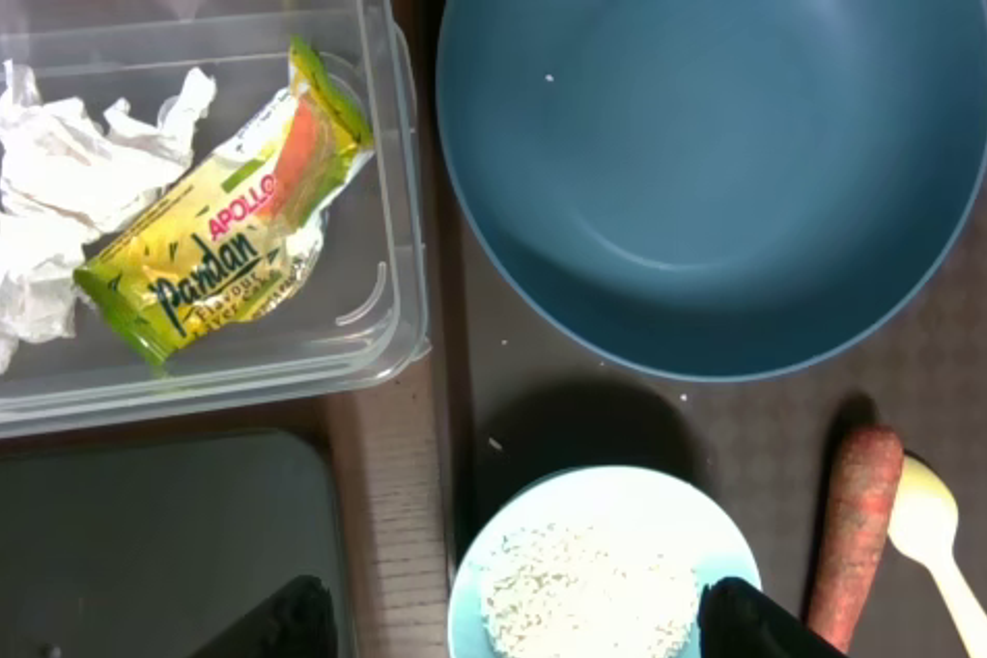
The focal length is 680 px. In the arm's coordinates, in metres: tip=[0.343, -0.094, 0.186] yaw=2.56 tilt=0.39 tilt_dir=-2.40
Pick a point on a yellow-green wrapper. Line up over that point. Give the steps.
Yellow-green wrapper: at (231, 216)
Going straight down, the gripper lands at: (466, 420)
Gap right in the picture ≈ -0.091 m
Gap up in the picture ≈ 0.082 m
Picture right, in the arm's axes = (cos(yaw), sin(yaw)) = (cos(2.56), sin(2.56)) = (-0.836, 0.549)
Picture up, in the arm's axes = (-sin(yaw), cos(yaw)) = (-0.549, -0.836)
Move = gap right * picture right + gap up * picture up = -0.091 * (-0.836, 0.549) + 0.082 * (-0.549, -0.836) = (0.031, -0.119) m
Target = tip + move = (0.343, -0.094) + (0.031, -0.119) = (0.374, -0.213) m
Distance to move = sqrt(0.031^2 + (-0.119)^2) = 0.123 m
Lined up before moving (within 0.02 m)? 0.123 >= 0.02, so no
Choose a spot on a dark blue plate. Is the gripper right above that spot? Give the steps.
Dark blue plate: at (718, 167)
Going straight down, the gripper lands at: (466, 420)
Gap right in the picture ≈ 0.105 m
Gap up in the picture ≈ 0.107 m
Picture right, in the arm's axes = (cos(yaw), sin(yaw)) = (cos(2.56), sin(2.56)) = (-0.836, 0.549)
Picture up, in the arm's axes = (-sin(yaw), cos(yaw)) = (-0.549, -0.836)
Move = gap right * picture right + gap up * picture up = 0.105 * (-0.836, 0.549) + 0.107 * (-0.549, -0.836) = (-0.147, -0.032) m
Target = tip + move = (0.343, -0.094) + (-0.147, -0.032) = (0.196, -0.126) m
Distance to move = sqrt((-0.147)^2 + (-0.032)^2) = 0.150 m
Lined up (within 0.02 m)? 0.150 >= 0.02, so no
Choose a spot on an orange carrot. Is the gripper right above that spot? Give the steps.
Orange carrot: at (853, 528)
Going straight down, the gripper lands at: (466, 420)
Gap right in the picture ≈ 0.161 m
Gap up in the picture ≈ -0.043 m
Picture right, in the arm's axes = (cos(yaw), sin(yaw)) = (cos(2.56), sin(2.56)) = (-0.836, 0.549)
Picture up, in the arm's axes = (-sin(yaw), cos(yaw)) = (-0.549, -0.836)
Move = gap right * picture right + gap up * picture up = 0.161 * (-0.836, 0.549) + (-0.043) * (-0.549, -0.836) = (-0.111, 0.124) m
Target = tip + move = (0.343, -0.094) + (-0.111, 0.124) = (0.232, 0.030) m
Distance to move = sqrt((-0.111)^2 + 0.124^2) = 0.166 m
Lined up (within 0.02 m)? 0.166 >= 0.02, so no
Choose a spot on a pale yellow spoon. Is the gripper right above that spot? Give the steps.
Pale yellow spoon: at (956, 582)
Going straight down, the gripper lands at: (466, 420)
Gap right in the picture ≈ 0.227 m
Gap up in the picture ≈ -0.077 m
Picture right, in the arm's axes = (cos(yaw), sin(yaw)) = (cos(2.56), sin(2.56)) = (-0.836, 0.549)
Picture up, in the arm's axes = (-sin(yaw), cos(yaw)) = (-0.549, -0.836)
Move = gap right * picture right + gap up * picture up = 0.227 * (-0.836, 0.549) + (-0.077) * (-0.549, -0.836) = (-0.147, 0.189) m
Target = tip + move = (0.343, -0.094) + (-0.147, 0.189) = (0.196, 0.095) m
Distance to move = sqrt((-0.147)^2 + 0.189^2) = 0.239 m
Lined up (within 0.02 m)? 0.239 >= 0.02, so no
